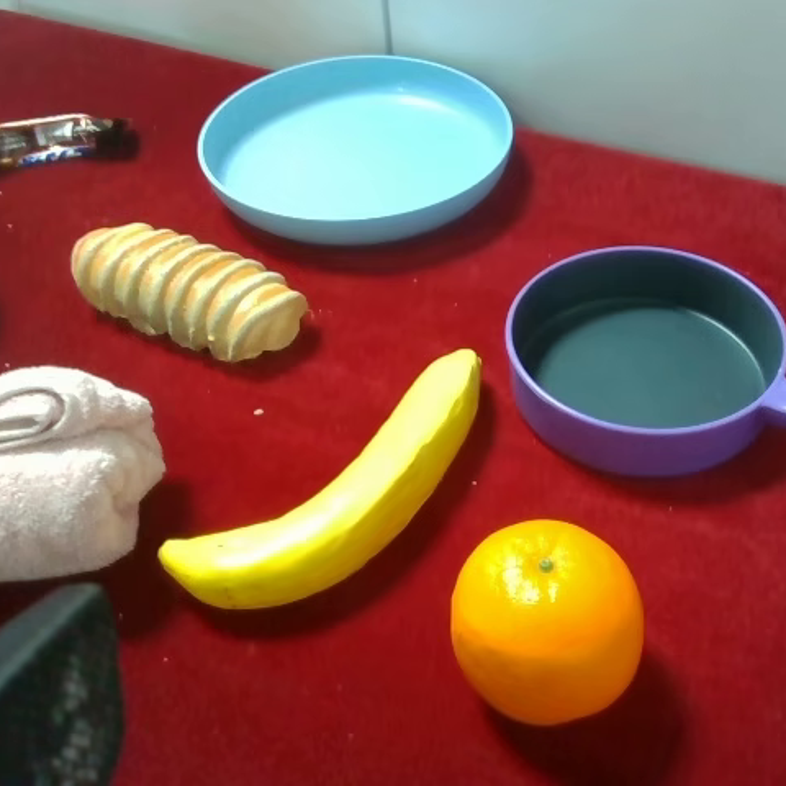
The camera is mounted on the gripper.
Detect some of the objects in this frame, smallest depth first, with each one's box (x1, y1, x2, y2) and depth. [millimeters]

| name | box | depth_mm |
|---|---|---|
| orange fruit | [450, 519, 644, 725] | 363 |
| yellow banana | [159, 349, 481, 609] | 428 |
| bread roll | [72, 223, 308, 362] | 535 |
| blue plate | [198, 56, 513, 246] | 702 |

